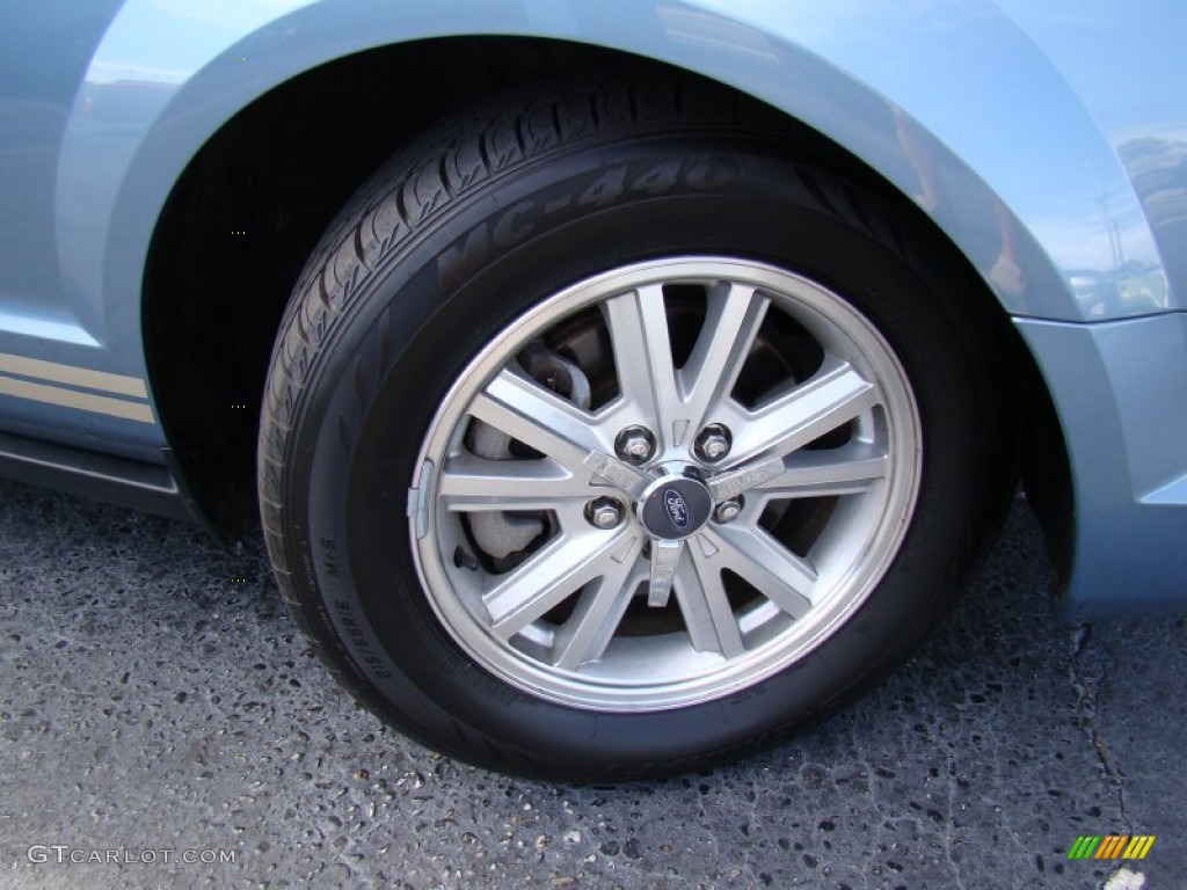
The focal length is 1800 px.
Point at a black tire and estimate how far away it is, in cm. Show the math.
Position in the image: (521, 254)
Edge pixels: (264, 527), (941, 254)
Apparent size = √((941 − 264)² + (527 − 254)²) = 730 px
Real size ≈ 59.1 cm
Depth = focal length × real size ÷ apparent size = 1800 × 59.1 ÷ 730 = 145.7 cm
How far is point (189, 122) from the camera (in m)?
1.41
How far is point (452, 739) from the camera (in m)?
1.63
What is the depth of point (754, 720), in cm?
167.5
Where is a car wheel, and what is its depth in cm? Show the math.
Position in the image: (623, 433)
Edge pixels: (266, 510), (990, 356)
Apparent size = √((990 − 266)² + (510 − 356)²) = 740 px
Real size ≈ 63.1 cm
Depth = focal length × real size ÷ apparent size = 1800 × 63.1 ÷ 740 = 153.5 cm
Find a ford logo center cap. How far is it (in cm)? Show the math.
Position in the image: (675, 506)
Edge pixels: (639, 517), (711, 497)
Apparent size = √((711 − 639)² + (517 − 497)²) = 75 px
Real size ≈ 6.5 cm
Depth = focal length × real size ÷ apparent size = 1800 × 6.5 ÷ 75 = 156.0 cm
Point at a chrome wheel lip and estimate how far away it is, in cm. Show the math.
Position in the image: (645, 655)
Edge pixels: (449, 634), (908, 385)
Apparent size = √((908 − 449)² + (634 − 385)²) = 522 px
Real size ≈ 46.3 cm
Depth = focal length × real size ÷ apparent size = 1800 × 46.3 ÷ 522 = 159.7 cm
